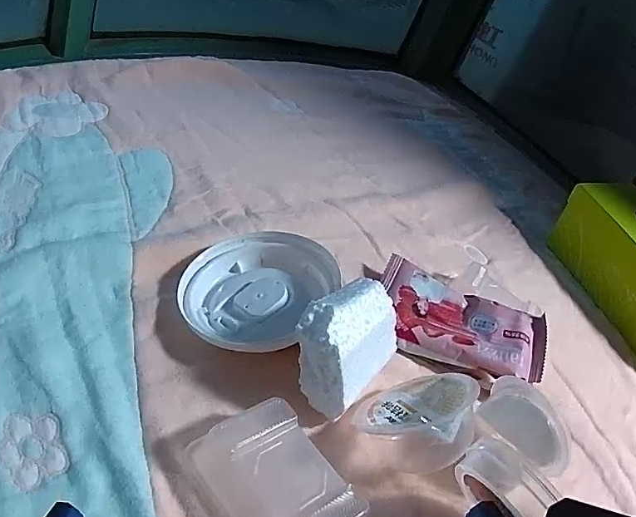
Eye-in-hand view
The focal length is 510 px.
- measured depth of the white round lid seen at 252,299: 0.300 m
- the pink wrapper seen at 472,328/the point at 514,406 closer to camera: The point at 514,406
- the white foam block seen at 347,349 camera range: 0.242 m
- distance camera to the labelled jelly cup seen at 418,407: 0.251 m
- true distance the white round lid seen at 252,299 to the point at 332,204: 0.164 m
